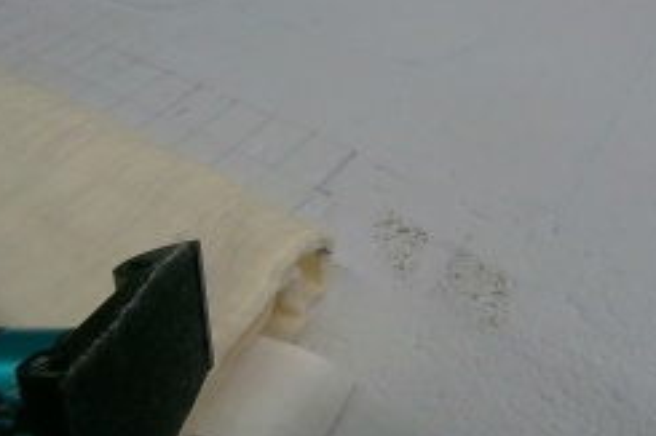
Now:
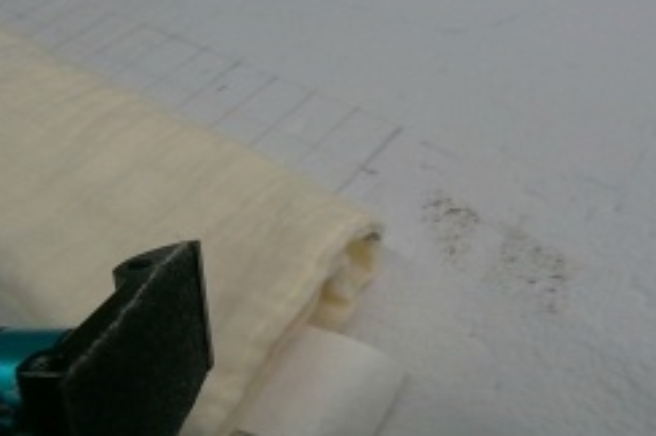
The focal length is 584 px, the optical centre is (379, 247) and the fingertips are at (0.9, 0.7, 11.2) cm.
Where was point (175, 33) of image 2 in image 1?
[138, 55]
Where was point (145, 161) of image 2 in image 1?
[104, 178]
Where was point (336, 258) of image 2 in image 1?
[287, 271]
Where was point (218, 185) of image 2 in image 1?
[175, 202]
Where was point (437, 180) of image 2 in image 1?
[389, 201]
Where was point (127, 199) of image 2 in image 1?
[86, 215]
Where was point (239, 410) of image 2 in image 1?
[196, 416]
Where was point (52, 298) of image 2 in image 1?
[11, 310]
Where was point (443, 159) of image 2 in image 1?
[394, 181]
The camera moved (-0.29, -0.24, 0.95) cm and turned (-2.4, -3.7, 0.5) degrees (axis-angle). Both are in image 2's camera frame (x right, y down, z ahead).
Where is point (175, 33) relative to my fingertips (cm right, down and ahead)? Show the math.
Same point in image 1: (138, 55)
Lens distortion: small
Corrected for the turn = (138, 55) rotated by (2.4, 3.7, -0.5) degrees = (176, 34)
Shift in x = 176 - 175 = 1 px, too small to triangulate
Depth ≈ 25.1 cm
Right of the camera = (x - centre x) × depth / focal length = (175 - 379) × 25.1 / 584 = -8.8 cm
Down from the camera = (y - centre y) × depth / focal length = (33 - 247) × 25.1 / 584 = -9.2 cm
From the fingertips = (right, down, depth) - fingertips = (-8.8, -9.2, 25.1) - (0.9, 0.7, 11.2) = (-9.7, -9.9, 13.9) cm
Would closing now pinch that exact spot? no
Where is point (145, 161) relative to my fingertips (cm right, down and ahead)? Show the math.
Same point in image 1: (104, 178)
Lens distortion: small
Corrected for the turn = (104, 178) rotated by (2.4, 3.7, -0.5) degrees = (147, 158)
Shift in y = 158 - 161 = -3 px, too small to triangulate
Depth ≈ 17.1 cm
Right of the camera = (x - centre x) × depth / focal length = (145 - 379) × 17.1 / 584 = -6.9 cm
Down from the camera = (y - centre y) × depth / focal length = (161 - 247) × 17.1 / 584 = -2.5 cm
From the fingertips = (right, down, depth) - fingertips = (-6.9, -2.5, 17.1) - (0.9, 0.7, 11.2) = (-7.8, -3.2, 5.9) cm
Would closing now pinch that exact spot? no
